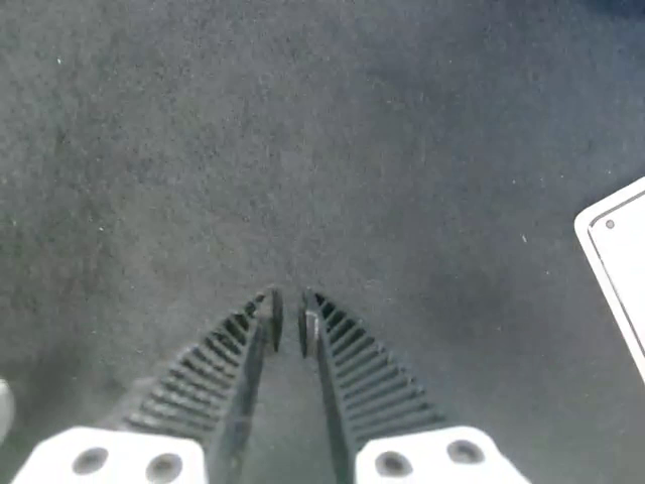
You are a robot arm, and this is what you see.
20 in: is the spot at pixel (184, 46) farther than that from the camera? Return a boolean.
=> false
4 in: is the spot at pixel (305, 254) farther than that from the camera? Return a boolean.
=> true
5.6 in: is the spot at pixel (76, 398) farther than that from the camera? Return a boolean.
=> true
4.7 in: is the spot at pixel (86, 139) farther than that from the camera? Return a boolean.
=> true
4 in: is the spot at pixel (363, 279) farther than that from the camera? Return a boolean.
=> true
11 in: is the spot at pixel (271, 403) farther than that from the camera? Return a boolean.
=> false
